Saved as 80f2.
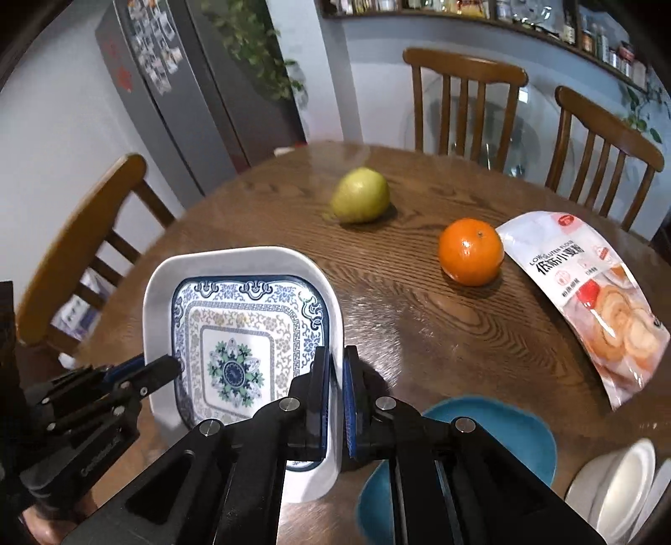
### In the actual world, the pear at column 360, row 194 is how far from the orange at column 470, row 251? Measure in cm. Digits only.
12

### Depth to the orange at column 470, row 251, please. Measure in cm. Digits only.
19

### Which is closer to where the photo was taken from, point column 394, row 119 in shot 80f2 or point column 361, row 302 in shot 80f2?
point column 361, row 302 in shot 80f2

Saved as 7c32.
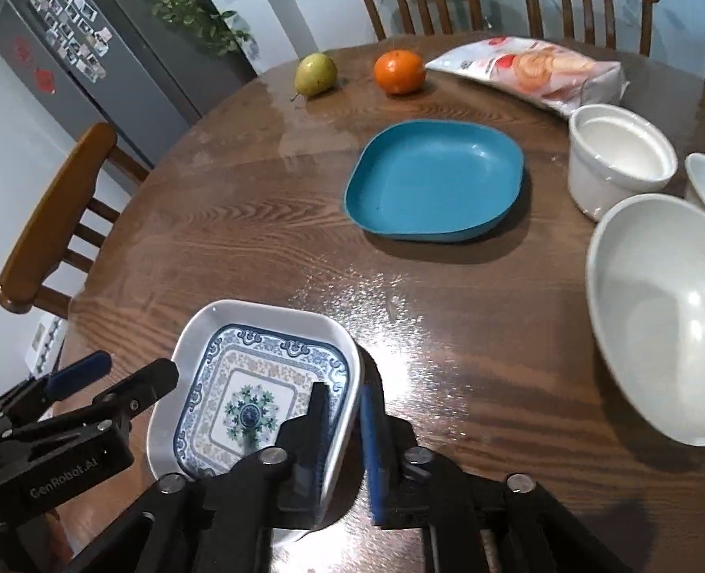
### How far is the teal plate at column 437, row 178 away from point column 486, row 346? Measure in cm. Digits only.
14

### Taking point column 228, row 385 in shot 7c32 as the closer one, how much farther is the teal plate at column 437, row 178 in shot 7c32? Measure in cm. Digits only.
4

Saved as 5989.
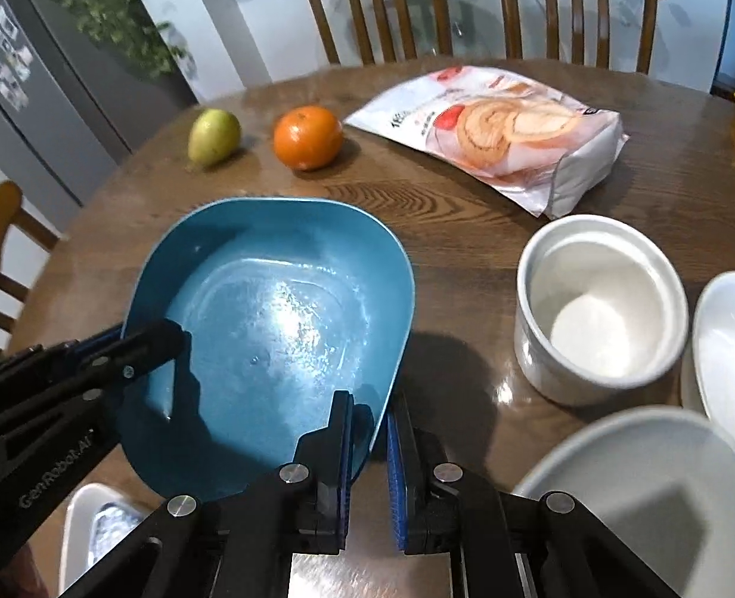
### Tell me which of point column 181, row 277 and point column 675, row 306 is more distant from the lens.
point column 181, row 277

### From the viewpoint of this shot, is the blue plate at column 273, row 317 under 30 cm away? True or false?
true

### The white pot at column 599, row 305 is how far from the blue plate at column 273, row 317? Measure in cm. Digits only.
17

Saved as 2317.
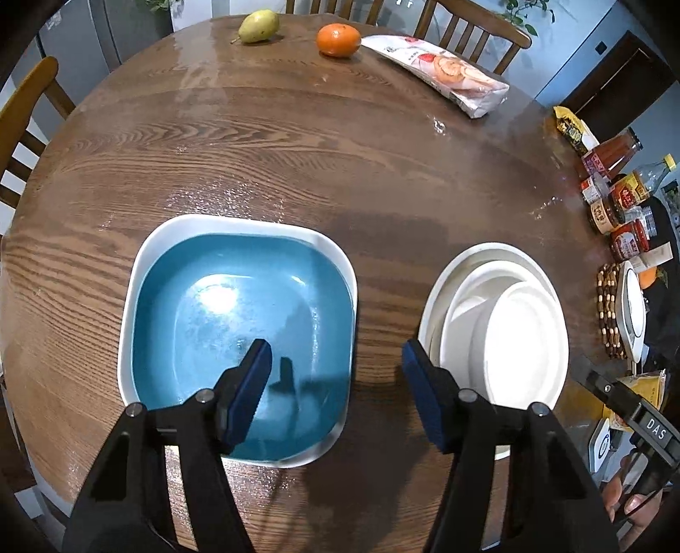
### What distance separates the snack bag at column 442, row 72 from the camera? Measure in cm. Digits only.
24

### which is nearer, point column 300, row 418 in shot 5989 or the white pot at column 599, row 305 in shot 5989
point column 300, row 418 in shot 5989

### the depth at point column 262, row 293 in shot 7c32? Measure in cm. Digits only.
26

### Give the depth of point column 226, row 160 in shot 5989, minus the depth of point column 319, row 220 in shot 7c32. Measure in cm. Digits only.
9

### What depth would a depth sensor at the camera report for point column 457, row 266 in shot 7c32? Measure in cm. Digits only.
22

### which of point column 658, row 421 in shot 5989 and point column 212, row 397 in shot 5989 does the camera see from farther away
point column 212, row 397 in shot 5989

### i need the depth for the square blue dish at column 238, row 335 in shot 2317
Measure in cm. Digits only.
15

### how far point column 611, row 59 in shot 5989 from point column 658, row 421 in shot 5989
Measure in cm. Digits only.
134

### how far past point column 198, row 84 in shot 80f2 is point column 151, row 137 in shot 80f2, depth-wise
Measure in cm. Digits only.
38

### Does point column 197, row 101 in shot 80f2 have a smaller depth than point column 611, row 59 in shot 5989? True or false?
true

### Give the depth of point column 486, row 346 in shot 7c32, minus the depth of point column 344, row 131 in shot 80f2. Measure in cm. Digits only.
-89

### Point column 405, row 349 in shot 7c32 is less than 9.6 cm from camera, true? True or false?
false

